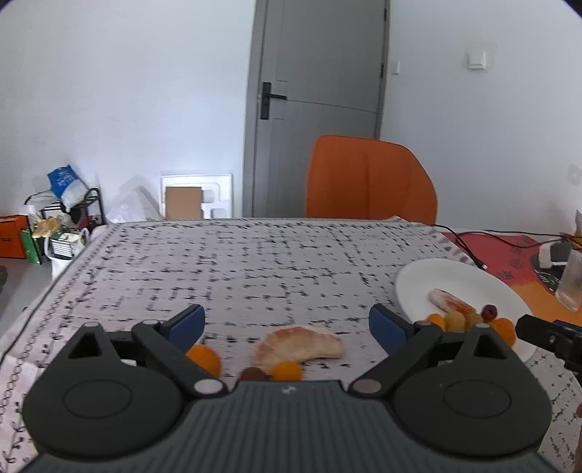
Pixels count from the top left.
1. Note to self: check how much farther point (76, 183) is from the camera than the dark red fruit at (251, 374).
1121mm
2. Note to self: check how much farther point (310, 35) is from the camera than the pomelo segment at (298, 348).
1051mm
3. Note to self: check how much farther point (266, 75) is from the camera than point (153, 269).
1036mm
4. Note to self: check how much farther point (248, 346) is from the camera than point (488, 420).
202mm
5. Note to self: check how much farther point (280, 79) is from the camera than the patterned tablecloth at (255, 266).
1035mm
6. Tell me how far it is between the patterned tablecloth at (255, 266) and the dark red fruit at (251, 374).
181mm
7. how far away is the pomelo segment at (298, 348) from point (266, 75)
1571mm
